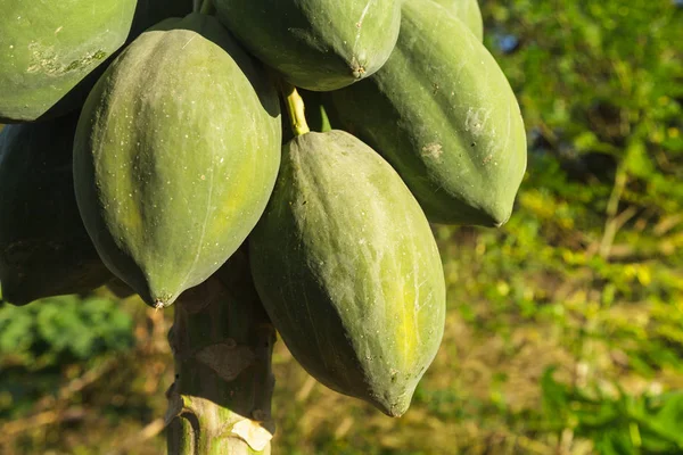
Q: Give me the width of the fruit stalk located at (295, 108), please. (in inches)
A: 0.5
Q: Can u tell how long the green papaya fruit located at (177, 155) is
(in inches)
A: 7.4
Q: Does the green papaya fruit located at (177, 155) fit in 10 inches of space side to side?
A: Yes
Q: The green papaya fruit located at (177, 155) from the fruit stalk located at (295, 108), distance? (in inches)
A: 5.4
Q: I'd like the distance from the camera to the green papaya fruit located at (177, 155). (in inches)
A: 26.5
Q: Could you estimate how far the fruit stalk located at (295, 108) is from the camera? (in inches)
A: 30.8
